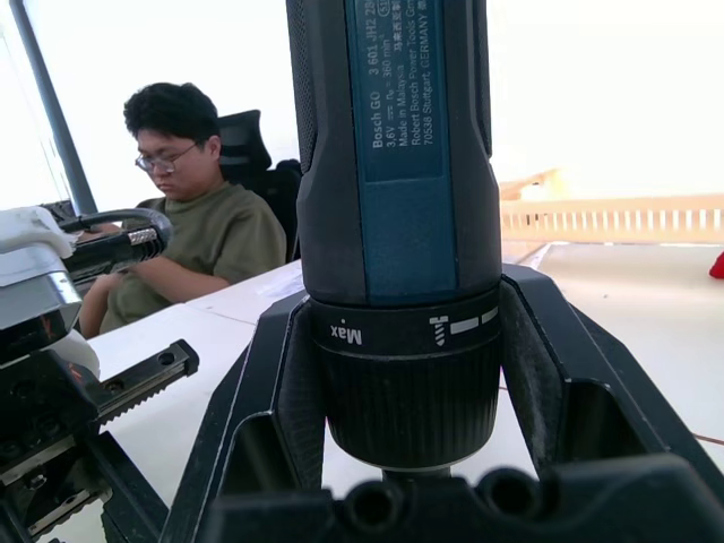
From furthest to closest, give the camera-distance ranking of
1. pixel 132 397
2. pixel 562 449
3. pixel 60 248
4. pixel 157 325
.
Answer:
pixel 157 325 → pixel 132 397 → pixel 60 248 → pixel 562 449

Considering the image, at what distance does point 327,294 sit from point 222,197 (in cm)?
98.3

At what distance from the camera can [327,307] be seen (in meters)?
0.078

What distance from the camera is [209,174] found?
1051 millimetres

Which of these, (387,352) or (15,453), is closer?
(387,352)

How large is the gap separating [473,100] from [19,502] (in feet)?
0.528

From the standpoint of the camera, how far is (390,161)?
70mm

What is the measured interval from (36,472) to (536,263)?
0.468 metres

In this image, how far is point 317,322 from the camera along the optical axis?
81 millimetres

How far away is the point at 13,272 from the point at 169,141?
3.297ft

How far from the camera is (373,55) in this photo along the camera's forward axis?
6.7 centimetres

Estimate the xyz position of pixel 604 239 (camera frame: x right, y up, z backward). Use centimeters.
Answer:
(25.7, 3.1, -46.4)

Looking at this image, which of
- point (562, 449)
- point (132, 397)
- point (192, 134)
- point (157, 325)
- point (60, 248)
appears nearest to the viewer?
point (562, 449)

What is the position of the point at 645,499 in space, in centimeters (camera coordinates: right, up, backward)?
(3.0, -2.4, -4.5)

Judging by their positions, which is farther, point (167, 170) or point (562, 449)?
point (167, 170)

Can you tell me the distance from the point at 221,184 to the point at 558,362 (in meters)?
1.111

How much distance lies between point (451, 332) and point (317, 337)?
0.025 meters

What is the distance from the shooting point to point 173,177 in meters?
1.014

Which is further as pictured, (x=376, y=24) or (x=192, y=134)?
(x=192, y=134)

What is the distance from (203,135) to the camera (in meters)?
1.022

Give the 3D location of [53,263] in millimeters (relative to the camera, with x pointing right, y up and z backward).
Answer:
(-71, 1, -101)

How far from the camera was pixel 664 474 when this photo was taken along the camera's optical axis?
4.7cm

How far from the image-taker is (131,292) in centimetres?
94.7
